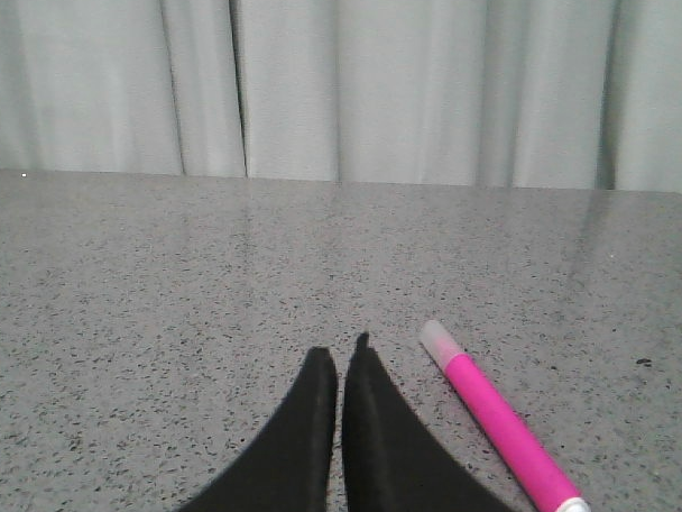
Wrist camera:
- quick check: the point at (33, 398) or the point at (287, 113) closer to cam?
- The point at (33, 398)
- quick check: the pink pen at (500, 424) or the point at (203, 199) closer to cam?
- The pink pen at (500, 424)
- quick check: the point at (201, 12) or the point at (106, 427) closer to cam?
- The point at (106, 427)
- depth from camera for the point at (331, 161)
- 24.5 inches
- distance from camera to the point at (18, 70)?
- 23.1 inches
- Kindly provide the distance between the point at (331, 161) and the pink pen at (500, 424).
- 16.9 inches
